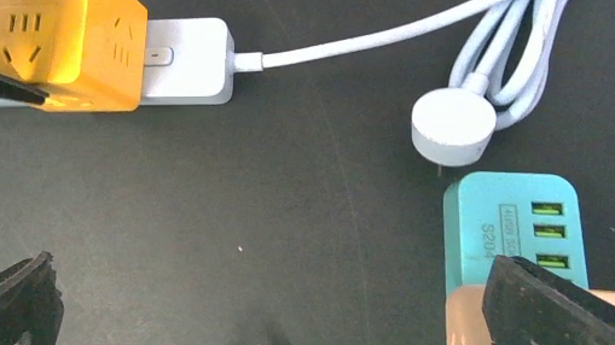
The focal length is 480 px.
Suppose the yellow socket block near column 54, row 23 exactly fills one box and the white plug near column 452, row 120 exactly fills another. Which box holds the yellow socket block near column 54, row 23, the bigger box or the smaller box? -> The bigger box
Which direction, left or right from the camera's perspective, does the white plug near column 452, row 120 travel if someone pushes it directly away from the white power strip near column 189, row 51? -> Right
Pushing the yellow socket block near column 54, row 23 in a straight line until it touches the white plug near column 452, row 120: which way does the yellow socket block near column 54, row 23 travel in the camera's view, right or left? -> Right
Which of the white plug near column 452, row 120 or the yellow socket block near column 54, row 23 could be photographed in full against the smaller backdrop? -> The white plug
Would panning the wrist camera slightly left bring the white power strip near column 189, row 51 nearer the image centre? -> Yes
